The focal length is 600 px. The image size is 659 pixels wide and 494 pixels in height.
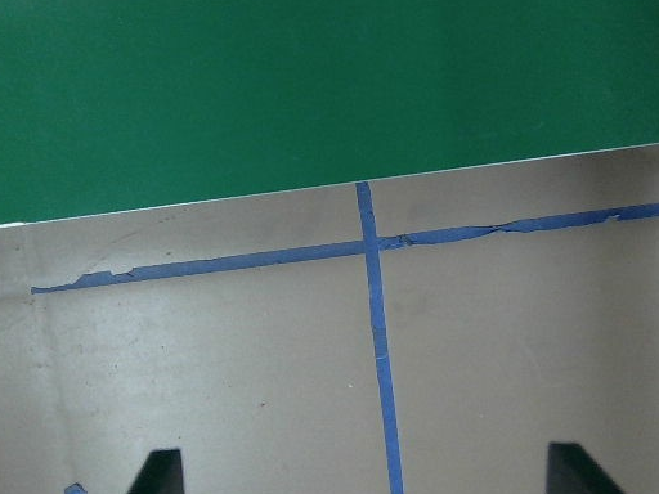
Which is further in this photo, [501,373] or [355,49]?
[501,373]

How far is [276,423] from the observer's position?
45.6cm

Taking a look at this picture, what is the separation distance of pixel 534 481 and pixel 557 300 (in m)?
0.145

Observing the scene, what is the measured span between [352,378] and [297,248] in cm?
10.8

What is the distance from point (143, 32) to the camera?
0.354 metres

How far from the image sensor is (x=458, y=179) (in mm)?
437

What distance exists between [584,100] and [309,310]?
23.3cm

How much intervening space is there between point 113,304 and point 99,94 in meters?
0.160

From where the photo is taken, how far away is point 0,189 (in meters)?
0.362

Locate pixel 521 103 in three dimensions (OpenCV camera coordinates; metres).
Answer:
(0.116, -0.087, 0.362)

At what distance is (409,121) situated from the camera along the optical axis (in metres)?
0.361

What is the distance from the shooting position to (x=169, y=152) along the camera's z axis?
36.1cm

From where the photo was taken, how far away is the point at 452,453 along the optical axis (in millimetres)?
464

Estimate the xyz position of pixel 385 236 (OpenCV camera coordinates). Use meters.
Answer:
(0.041, -0.008, 0.441)

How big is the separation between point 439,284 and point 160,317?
0.210m

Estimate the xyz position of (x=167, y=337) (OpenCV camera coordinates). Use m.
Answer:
(-0.121, 0.068, 0.445)

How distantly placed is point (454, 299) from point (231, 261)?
170 mm

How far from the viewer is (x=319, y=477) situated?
18.23 inches

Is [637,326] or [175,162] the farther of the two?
[637,326]

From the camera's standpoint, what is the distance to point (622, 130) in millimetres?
365

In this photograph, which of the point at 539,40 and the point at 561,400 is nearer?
the point at 539,40
